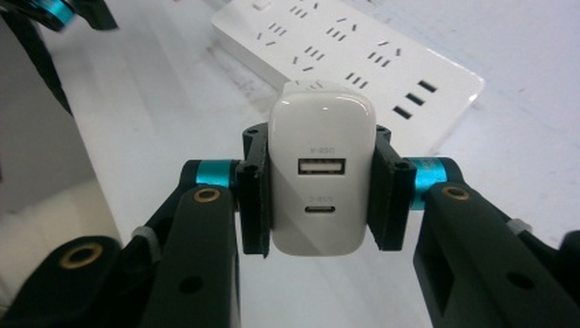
Q: Is pixel 114,148 in front of the white USB charger at 322,178, as seen from the camera?
1) Yes 2) No
A: 2
Q: Give me the range from the camera to pixel 398,38.
1) 48 cm 2) 23 cm
A: 2
Q: How far does pixel 292,309 lie from the point of view of this shot?
1) 19 cm 2) 7 cm 3) 12 cm 4) 5 cm
A: 1
Q: In this photo, does pixel 129,78 lie less than 10 cm from the point the shot was taken from?
1) No 2) Yes
A: 1
Q: What's the as-the-crow-flies distance from the white USB charger at 322,178 to pixel 114,148?
1) 23 cm 2) 14 cm
A: 1
Q: Can you tell how far pixel 201,137 is from the camera?
1) 25 cm 2) 38 cm
A: 1
Q: Determine whether pixel 473,171 is positioned at a distance of less than 28 cm from the camera.
1) Yes 2) No
A: 1
